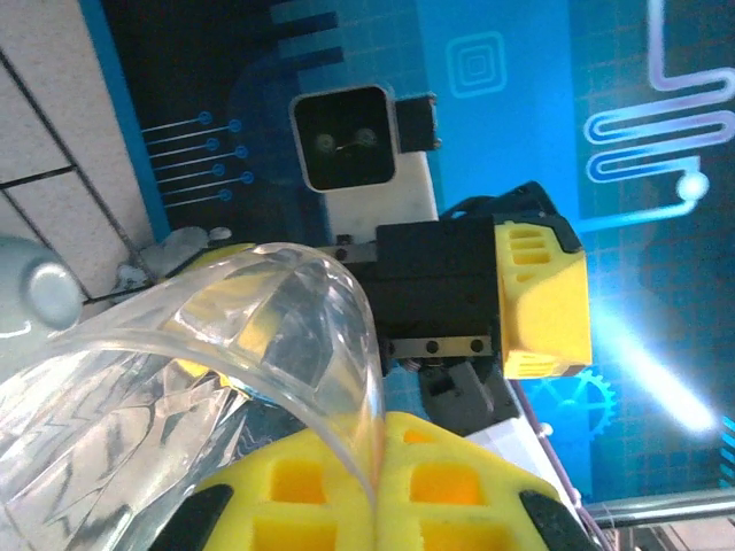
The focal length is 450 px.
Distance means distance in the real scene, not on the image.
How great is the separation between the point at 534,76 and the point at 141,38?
0.535 m

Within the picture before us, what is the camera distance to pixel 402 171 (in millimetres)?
196

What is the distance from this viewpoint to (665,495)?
0.781 meters

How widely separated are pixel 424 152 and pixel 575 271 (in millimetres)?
92

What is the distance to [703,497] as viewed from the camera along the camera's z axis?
772mm

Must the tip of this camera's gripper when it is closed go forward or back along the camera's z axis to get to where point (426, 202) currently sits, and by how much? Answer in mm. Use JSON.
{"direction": "forward", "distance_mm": 110}

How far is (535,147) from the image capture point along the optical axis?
622 mm

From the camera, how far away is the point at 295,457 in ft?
0.233

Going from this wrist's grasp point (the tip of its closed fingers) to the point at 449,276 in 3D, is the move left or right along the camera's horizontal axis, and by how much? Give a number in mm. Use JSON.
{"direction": "right", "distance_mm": 33}

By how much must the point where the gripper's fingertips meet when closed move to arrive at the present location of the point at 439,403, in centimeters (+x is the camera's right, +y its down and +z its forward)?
(4.5, 4.9, 19.4)

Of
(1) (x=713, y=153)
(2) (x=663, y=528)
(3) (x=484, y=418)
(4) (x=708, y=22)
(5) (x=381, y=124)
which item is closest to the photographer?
(5) (x=381, y=124)

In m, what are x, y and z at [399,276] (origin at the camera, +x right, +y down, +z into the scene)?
(0.013, 0.001, 0.191)

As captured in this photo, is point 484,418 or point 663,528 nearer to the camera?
point 484,418

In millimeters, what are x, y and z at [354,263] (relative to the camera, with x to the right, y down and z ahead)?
(-6, -5, 203)

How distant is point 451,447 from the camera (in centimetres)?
7.4

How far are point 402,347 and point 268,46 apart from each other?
0.545 meters

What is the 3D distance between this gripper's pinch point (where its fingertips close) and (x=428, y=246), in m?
0.109

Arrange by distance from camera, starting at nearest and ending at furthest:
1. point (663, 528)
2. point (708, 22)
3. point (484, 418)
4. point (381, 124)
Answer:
point (381, 124) < point (484, 418) < point (708, 22) < point (663, 528)

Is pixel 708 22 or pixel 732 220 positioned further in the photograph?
pixel 732 220

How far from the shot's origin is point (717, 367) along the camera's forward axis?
70.5 centimetres

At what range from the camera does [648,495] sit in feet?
2.581

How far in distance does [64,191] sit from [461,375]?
1.440 feet

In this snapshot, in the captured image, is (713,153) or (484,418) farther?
(713,153)

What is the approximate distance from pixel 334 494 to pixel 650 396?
0.831m

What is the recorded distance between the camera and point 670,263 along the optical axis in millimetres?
659

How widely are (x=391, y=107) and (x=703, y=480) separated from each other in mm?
932

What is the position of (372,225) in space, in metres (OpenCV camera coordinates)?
(0.002, -0.023, 0.210)
